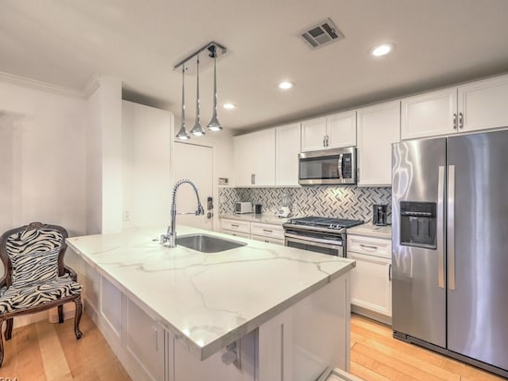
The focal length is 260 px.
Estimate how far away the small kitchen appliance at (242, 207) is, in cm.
433.2
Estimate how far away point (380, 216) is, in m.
2.96
